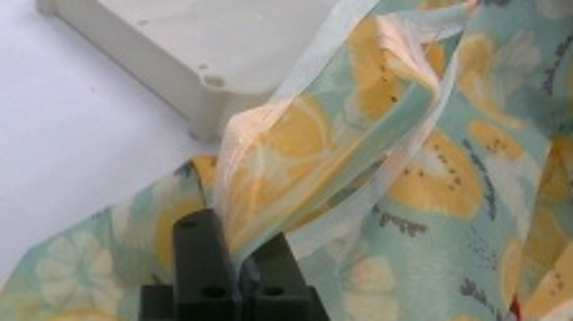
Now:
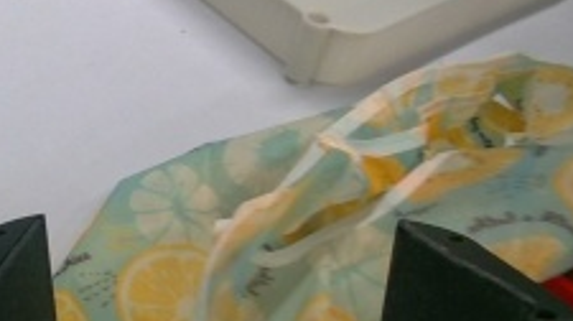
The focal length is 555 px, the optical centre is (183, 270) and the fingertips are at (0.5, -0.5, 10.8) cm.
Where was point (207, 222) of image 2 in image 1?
[109, 286]
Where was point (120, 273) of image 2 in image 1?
out of view
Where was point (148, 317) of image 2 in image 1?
out of view
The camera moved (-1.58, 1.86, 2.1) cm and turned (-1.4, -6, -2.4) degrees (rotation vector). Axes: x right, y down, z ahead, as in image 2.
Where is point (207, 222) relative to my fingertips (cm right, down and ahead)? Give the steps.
In image 1: (109, 286)
Lens distortion: small
With the camera's turn undone = (109, 286) rotated by (1.4, 6, 2.4) degrees = (167, 270)
Parallax in y = 270 - 222 = 48 px
Pixels from centre = 270 - 270 = 0 px
Depth = (focal length * move down - pixels from centre * move ahead) / parallax = (555 * 1.86 - 0 * 2.1) / 48 = (1032.3 - 0) / 48 = 1032.3 / 48 = 21.5 cm
Right of the camera = (x - centre x) * depth / focal length = (207 - 183) * 21.5 / 555 = 0.9 cm
Down from the camera = (y - centre y) * depth / focal length = (222 - 270) * 21.5 / 555 = -1.9 cm
Offset = (right, down, depth) - fingertips = (0.9, -1.9, 21.5) - (0.5, -0.5, 10.8) = (0.4, -1.4, 10.7) cm
Would closing now pinch that exact spot? no
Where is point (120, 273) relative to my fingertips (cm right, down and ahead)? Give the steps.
In image 1: out of view, so can't triangulate
Depth ~ 19.8 cm
Right of the camera = (x - centre x) * depth / focal length = (120 - 183) * 19.8 / 555 = -2.2 cm
Down from the camera = (y - centre y) * depth / focal length = (273 - 270) * 19.8 / 555 = 0.1 cm
Offset = (right, down, depth) - fingertips = (-2.2, 0.1, 19.8) - (0.5, -0.5, 10.8) = (-2.7, 0.6, 9.0) cm
Would closing now pinch that exact spot? no
